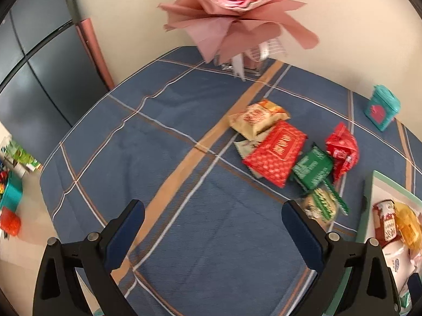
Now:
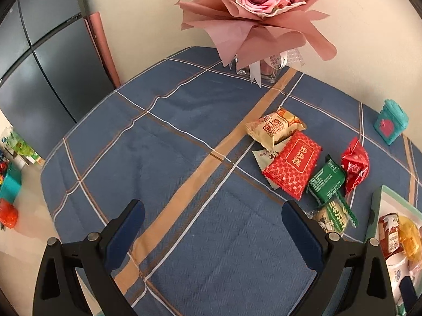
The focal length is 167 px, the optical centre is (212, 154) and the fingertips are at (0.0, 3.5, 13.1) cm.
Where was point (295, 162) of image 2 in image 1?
[276, 150]
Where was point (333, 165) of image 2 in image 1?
[318, 152]
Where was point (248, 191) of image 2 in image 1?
[232, 182]
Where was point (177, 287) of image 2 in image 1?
[164, 278]
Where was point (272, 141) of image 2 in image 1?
[253, 131]
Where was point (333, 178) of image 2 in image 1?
[320, 165]
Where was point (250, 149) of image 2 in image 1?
[233, 140]
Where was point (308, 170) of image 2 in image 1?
[292, 157]
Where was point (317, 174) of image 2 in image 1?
[301, 161]
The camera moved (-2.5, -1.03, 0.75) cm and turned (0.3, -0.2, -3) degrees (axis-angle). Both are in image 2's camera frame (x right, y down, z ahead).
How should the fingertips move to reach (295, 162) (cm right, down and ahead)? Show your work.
In image 1: (276, 150)
Lens distortion: too large to triangulate
Estimated depth ≈ 21.5 cm
Right of the camera ≈ 11.7 cm
Down from the camera ≈ 1.1 cm
From the fingertips = (right, down, depth) - fingertips = (11.7, 1.1, 21.5) - (0.0, 3.5, 13.1) = (11.7, -2.4, 8.4) cm
Between the fingers? no
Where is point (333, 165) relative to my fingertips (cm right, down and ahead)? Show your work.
In image 1: (318, 152)
Lens distortion: too large to triangulate
Estimated depth ≈ 21.0 cm
Right of the camera ≈ 18.8 cm
Down from the camera ≈ 1.8 cm
From the fingertips = (right, down, depth) - fingertips = (18.8, 1.8, 21.0) - (0.0, 3.5, 13.1) = (18.8, -1.7, 7.9) cm
Between the fingers? no
